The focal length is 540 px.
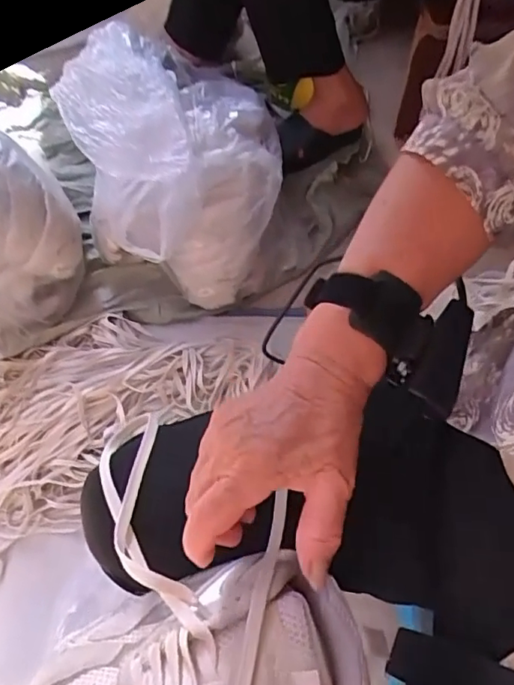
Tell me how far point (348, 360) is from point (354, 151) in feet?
2.950

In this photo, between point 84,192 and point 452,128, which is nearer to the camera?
point 452,128

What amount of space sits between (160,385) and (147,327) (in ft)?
0.503

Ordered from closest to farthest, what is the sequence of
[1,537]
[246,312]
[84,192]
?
[1,537]
[246,312]
[84,192]

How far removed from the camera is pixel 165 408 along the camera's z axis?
2.631ft

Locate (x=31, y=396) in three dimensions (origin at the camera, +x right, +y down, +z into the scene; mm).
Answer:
(-346, 82, 827)

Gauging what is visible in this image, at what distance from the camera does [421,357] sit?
0.315m

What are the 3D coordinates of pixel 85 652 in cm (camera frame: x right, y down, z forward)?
(-10.7, 19.4, 33.7)

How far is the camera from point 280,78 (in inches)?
41.74

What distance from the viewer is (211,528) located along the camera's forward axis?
276mm

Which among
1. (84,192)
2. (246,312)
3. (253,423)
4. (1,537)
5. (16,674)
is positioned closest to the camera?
(253,423)

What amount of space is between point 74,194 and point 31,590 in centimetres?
74.3

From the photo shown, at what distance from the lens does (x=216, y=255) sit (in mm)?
880

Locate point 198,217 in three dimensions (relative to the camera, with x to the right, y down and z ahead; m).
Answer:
(-0.089, -0.192, 0.830)

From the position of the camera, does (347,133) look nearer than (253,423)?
No

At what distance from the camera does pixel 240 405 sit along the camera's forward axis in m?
0.314

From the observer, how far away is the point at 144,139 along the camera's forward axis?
2.517 feet

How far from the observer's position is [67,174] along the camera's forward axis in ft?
3.744

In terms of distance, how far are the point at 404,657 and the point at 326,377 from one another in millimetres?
216

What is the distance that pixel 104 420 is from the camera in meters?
0.794

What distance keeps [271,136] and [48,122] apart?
2.016ft

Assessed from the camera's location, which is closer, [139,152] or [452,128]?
[452,128]

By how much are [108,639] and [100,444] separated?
18.74 inches
